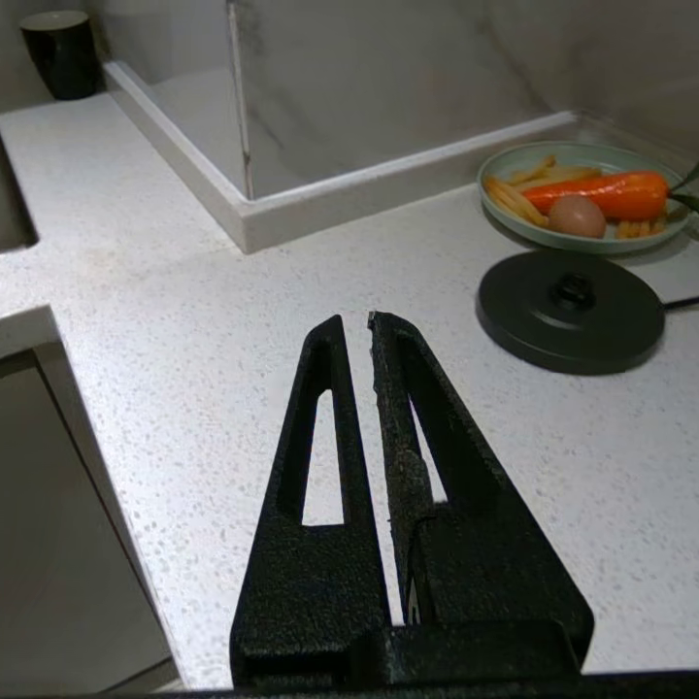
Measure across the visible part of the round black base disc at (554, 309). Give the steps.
Real span ≈ 13.3 cm
Edges: (478, 297), (663, 328)
Apparent span = √((663 - 478)² + (328 - 297)²) = 188 px
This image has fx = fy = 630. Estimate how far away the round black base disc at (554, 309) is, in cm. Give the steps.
Distance from the camera = focal length × real span / apparent span = 630 × 13.3 / 188 = 44.6 cm
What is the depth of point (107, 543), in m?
0.758
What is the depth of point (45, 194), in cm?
65.7
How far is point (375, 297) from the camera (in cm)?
51.1
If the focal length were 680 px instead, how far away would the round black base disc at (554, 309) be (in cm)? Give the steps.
Distance from the camera = focal length × real span / apparent span = 680 × 13.3 / 188 = 48.1 cm
